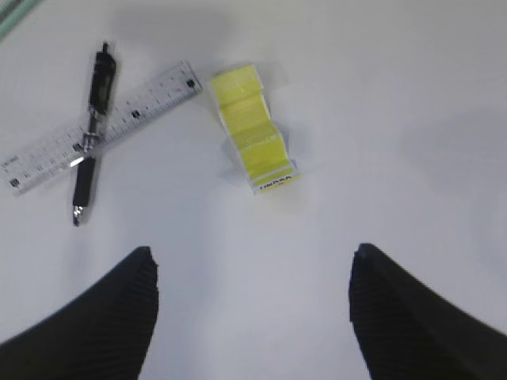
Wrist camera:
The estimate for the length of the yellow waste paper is 0.10 meters.
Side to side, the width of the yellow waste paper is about 0.04 meters.
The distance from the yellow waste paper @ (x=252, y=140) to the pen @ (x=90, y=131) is 0.12 meters.
